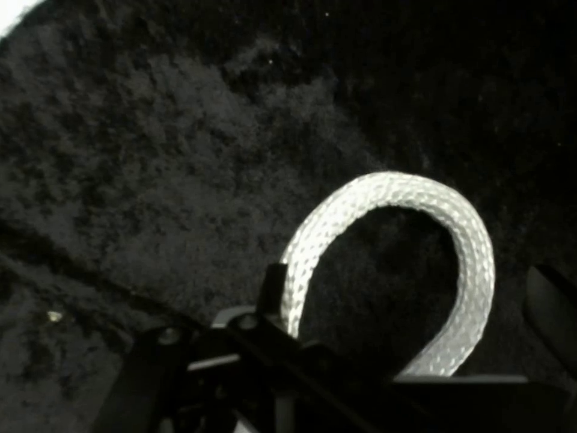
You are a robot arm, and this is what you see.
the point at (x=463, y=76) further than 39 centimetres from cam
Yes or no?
No

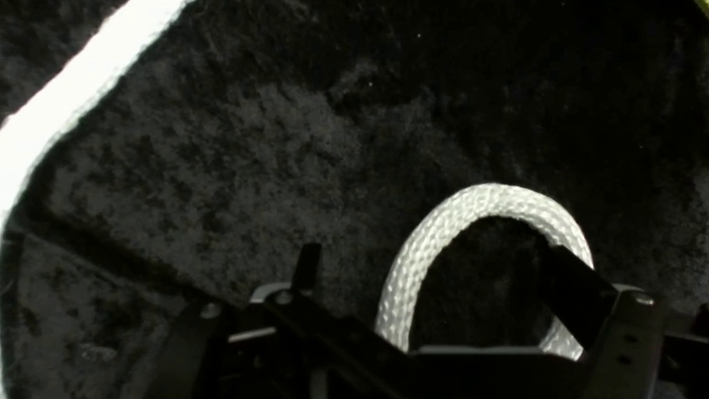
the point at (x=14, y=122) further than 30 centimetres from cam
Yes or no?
No

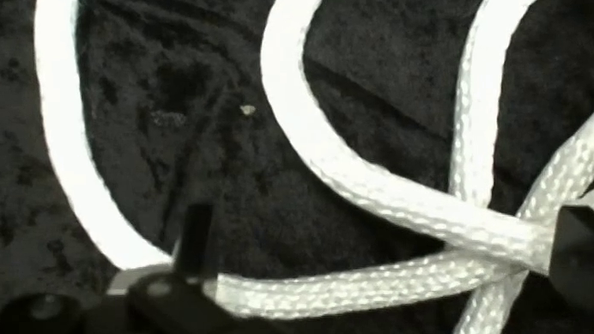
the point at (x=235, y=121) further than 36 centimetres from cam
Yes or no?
No

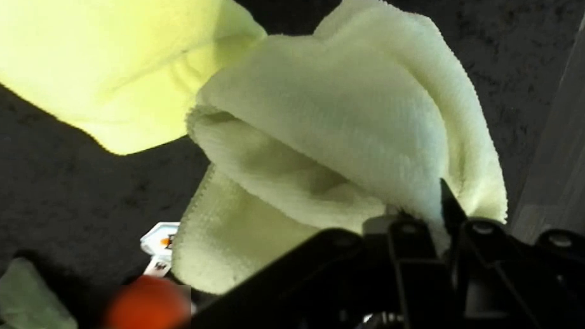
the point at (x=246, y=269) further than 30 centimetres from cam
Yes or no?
No

